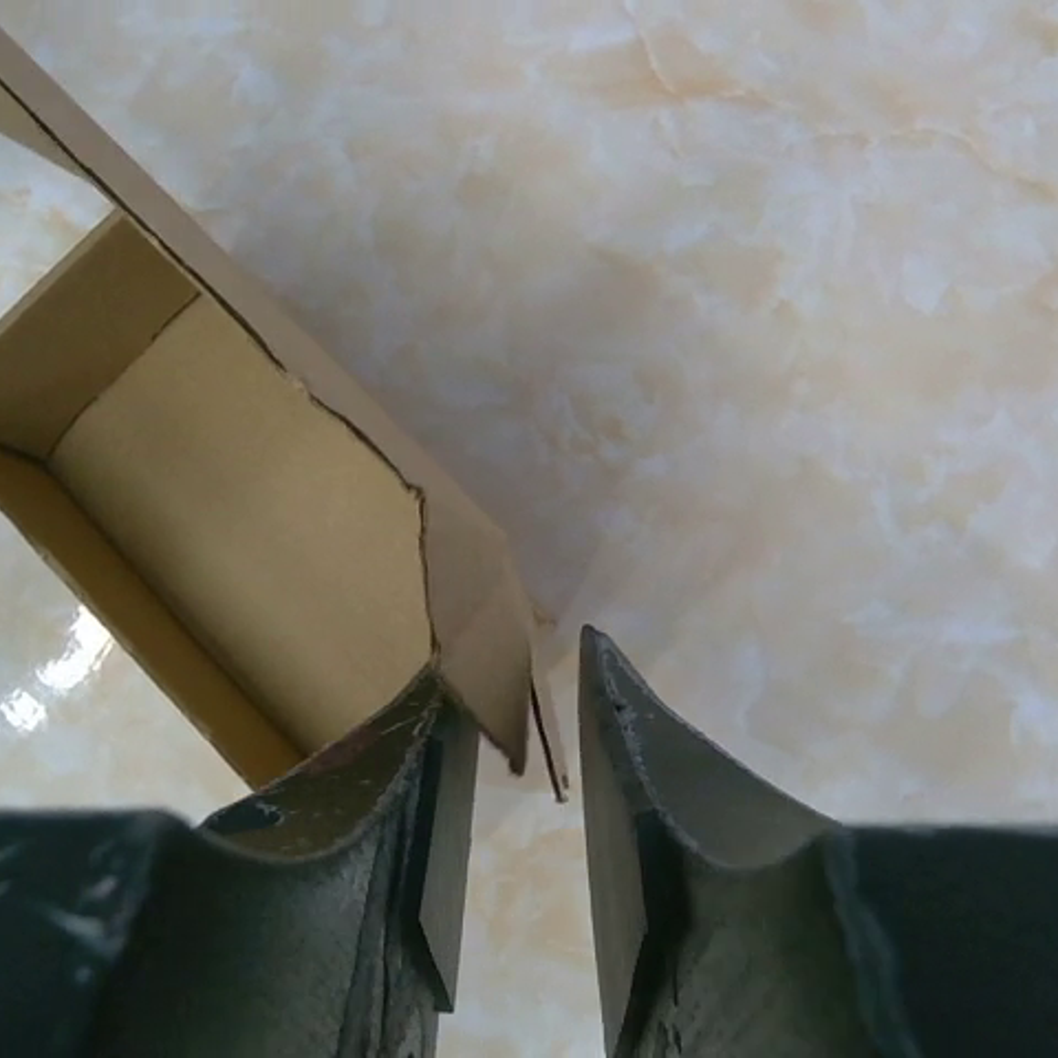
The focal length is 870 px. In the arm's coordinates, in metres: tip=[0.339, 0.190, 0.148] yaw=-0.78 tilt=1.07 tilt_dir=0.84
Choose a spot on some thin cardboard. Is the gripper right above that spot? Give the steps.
Thin cardboard: pixel (258, 534)
Going straight down, the gripper lands at: (572, 680)
Offset right in the picture ~ -0.107 m
Offset up in the picture ~ 0.049 m
Picture right, in the arm's axes = (cos(yaw), sin(yaw)) = (cos(-0.78), sin(-0.78)) = (0.711, -0.703)
Picture up, in the arm's axes = (-sin(yaw), cos(yaw)) = (0.703, 0.711)
Move = offset right * picture right + offset up * picture up = -0.107 * (0.711, -0.703) + 0.049 * (0.703, 0.711) = (-0.042, 0.110) m
New position = tip + move = (0.339, 0.190) + (-0.042, 0.110) = (0.297, 0.300) m
Length of the move = sqrt((-0.042)**2 + 0.110**2) = 0.118 m
Lined up (within 0.02 m)? 0.118 >= 0.02, so no
